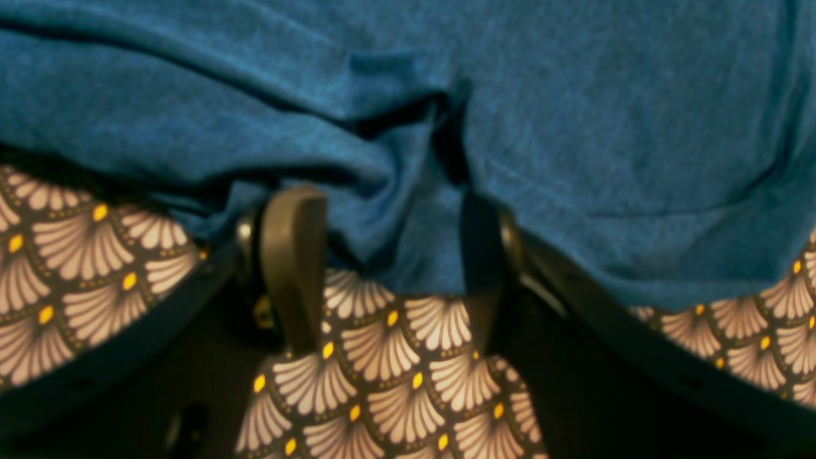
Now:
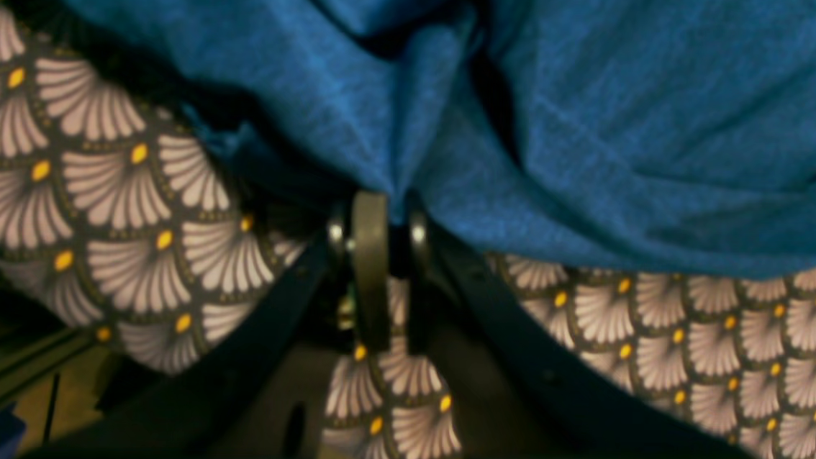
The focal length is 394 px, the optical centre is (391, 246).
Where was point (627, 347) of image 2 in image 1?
hidden
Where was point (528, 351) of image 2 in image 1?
on the gripper
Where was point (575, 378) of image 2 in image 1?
on the gripper
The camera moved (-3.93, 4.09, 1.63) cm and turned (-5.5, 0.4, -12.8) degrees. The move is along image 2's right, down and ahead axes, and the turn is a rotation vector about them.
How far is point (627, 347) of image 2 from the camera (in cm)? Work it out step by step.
Same point in image 1: hidden, so can't triangulate
Depth ≈ 16.5 cm
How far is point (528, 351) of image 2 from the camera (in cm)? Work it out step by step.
Same point in image 1: it moves with the camera, so can't triangulate
Depth ≈ 6.2 cm
